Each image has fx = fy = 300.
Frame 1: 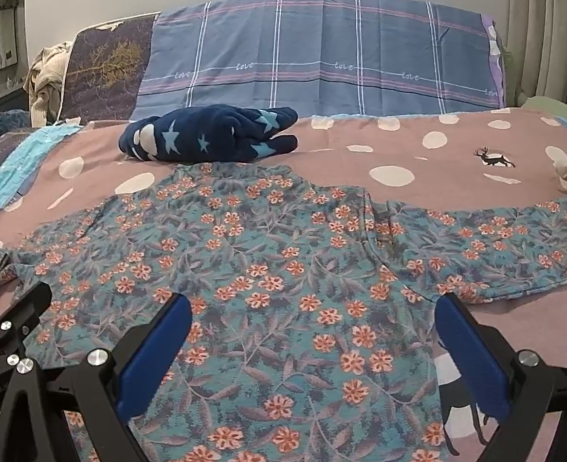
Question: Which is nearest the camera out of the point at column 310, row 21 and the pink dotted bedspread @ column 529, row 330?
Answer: the pink dotted bedspread @ column 529, row 330

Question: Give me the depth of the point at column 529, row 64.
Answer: 89.9 cm

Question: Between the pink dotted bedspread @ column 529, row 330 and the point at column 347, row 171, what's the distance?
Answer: 32.4 cm

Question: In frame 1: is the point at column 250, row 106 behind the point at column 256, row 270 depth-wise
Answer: yes

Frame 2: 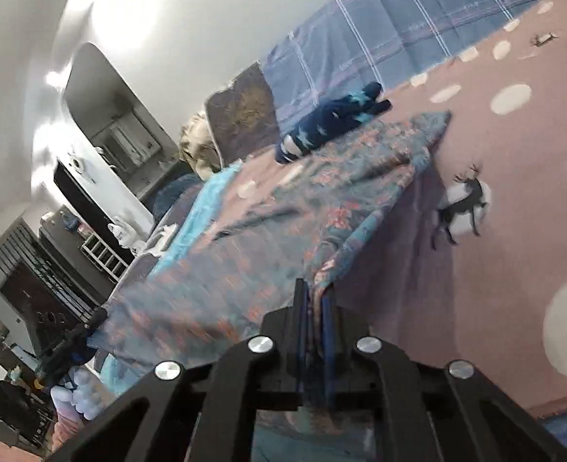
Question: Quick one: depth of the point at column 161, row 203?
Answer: 160.2 cm

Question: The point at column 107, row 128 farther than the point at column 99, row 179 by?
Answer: 53.0 cm

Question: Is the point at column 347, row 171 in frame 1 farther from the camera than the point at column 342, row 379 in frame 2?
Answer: yes

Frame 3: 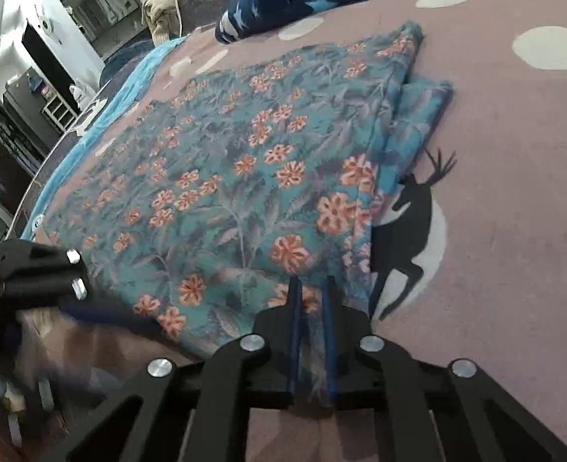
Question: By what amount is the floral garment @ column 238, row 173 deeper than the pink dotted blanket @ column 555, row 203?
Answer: 11.0 cm

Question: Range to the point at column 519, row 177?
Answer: 10.2 cm

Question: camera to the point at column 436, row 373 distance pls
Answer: 6.7 cm

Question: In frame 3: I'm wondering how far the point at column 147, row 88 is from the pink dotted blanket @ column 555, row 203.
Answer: 94.2 cm

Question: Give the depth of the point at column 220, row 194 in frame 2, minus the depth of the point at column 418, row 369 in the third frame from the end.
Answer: 92.1 cm

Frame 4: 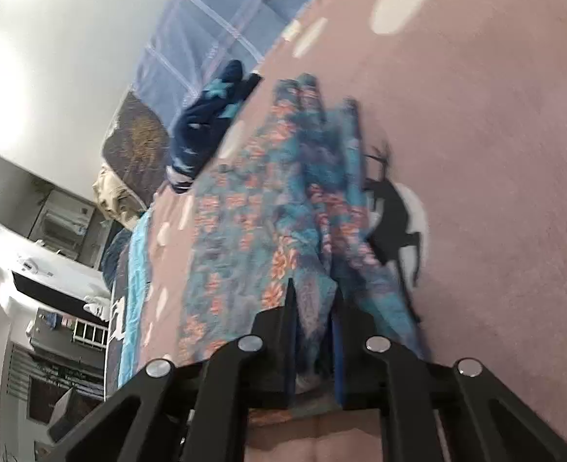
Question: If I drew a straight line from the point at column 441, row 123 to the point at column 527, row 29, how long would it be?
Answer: 7.2 cm

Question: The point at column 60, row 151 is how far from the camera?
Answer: 156.4 cm

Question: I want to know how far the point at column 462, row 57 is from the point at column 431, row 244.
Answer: 10.2 cm

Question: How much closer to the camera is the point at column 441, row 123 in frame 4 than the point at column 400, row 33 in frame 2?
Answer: 80.2 cm

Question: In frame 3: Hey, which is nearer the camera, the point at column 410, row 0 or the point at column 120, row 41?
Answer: the point at column 410, row 0

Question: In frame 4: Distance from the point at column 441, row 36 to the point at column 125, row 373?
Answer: 95.0 cm

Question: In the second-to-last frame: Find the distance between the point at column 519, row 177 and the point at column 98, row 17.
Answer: 472.4 cm

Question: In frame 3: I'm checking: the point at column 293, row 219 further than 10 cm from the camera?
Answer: yes

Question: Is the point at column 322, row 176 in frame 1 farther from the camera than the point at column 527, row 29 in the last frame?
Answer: yes

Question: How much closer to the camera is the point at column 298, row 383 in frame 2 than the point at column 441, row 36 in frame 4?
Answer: 5.9 cm

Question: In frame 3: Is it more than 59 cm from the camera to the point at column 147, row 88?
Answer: yes

